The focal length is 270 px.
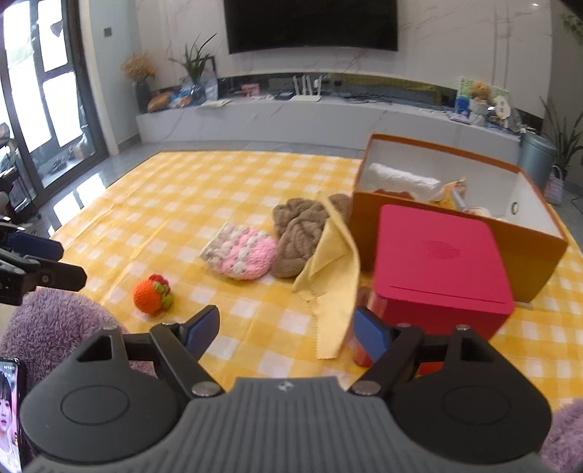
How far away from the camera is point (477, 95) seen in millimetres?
1270

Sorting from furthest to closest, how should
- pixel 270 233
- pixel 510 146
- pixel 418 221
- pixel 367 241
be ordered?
pixel 510 146 > pixel 270 233 > pixel 367 241 > pixel 418 221

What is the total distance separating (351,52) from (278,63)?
0.552m

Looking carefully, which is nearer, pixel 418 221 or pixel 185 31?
pixel 418 221

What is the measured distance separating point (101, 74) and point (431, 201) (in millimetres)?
2842

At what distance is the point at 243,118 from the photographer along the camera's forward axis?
1.831 metres

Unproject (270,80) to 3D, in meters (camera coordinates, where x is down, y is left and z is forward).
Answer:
(-1.259, 0.133, 1.813)

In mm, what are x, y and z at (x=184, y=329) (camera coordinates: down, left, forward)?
(33, 40, 97)

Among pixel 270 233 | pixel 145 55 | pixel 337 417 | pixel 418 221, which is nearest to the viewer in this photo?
pixel 337 417

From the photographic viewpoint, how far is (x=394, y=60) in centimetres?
141.8

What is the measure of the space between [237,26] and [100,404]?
2.193 metres

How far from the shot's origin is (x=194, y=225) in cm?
45.2

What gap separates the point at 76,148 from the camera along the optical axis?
2244mm

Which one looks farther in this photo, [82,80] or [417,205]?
[82,80]

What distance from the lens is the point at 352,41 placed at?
1.357 metres

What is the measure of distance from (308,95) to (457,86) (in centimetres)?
106.8

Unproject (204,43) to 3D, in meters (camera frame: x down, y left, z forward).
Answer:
(-1.641, 0.683, 1.697)

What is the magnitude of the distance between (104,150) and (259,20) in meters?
1.932

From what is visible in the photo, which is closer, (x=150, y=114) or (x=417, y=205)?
(x=417, y=205)

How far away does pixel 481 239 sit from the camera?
210mm

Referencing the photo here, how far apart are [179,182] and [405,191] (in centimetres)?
48.3

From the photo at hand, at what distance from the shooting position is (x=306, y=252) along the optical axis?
0.331 meters

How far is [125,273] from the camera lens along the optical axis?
1.216 ft
